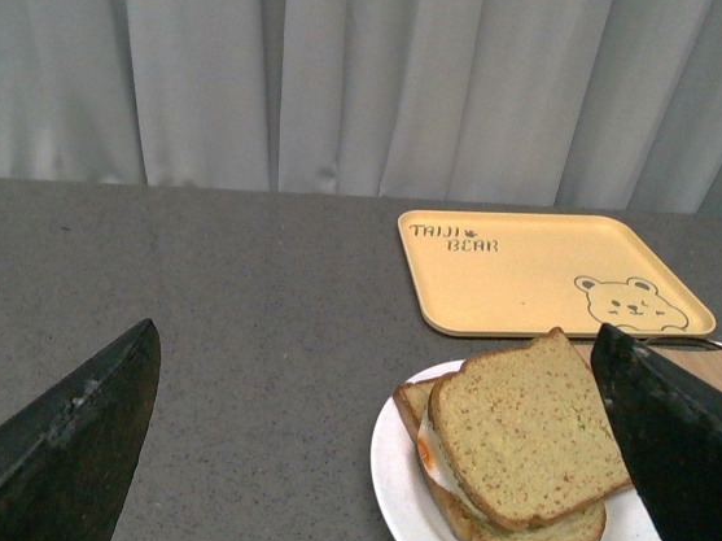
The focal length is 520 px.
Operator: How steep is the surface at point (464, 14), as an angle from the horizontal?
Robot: Approx. 89°
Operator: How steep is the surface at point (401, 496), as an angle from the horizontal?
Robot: Approx. 26°
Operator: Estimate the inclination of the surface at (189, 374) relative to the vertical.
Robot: Approx. 90°
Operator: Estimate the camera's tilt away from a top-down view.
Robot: Approx. 54°
